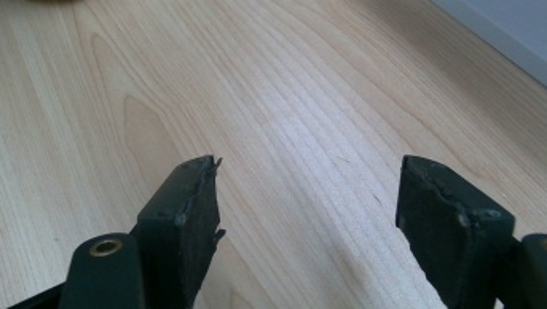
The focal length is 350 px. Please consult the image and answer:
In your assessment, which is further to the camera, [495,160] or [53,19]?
[53,19]

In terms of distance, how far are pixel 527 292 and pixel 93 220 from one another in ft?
0.59

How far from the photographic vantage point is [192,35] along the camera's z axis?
220 millimetres

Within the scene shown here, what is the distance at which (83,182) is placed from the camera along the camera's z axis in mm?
186

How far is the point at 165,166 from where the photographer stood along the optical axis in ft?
0.60

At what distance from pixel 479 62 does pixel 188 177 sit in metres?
0.18

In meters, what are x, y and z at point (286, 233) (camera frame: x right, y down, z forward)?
(0.006, 0.037, 0.163)

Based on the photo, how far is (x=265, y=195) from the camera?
0.565 ft

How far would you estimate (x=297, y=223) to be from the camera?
6.49 inches

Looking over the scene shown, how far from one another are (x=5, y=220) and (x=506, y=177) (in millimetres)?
253

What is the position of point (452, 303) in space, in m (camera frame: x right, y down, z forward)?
(0.040, 0.033, 0.075)

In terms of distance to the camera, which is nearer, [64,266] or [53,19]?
[64,266]

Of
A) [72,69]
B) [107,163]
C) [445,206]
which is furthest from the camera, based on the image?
[72,69]

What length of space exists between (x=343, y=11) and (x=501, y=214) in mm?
179

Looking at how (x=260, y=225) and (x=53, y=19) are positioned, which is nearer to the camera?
(x=260, y=225)

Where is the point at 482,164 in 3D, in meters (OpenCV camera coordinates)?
(0.103, 0.005, 0.167)

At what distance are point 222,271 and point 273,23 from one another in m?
0.15

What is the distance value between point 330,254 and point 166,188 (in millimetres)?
99

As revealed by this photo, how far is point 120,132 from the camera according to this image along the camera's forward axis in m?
0.20

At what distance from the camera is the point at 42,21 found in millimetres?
239

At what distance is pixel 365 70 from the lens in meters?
0.20

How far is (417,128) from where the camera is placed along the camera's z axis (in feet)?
0.59

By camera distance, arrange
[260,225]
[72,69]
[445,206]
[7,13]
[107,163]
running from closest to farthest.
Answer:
[445,206] → [260,225] → [107,163] → [72,69] → [7,13]
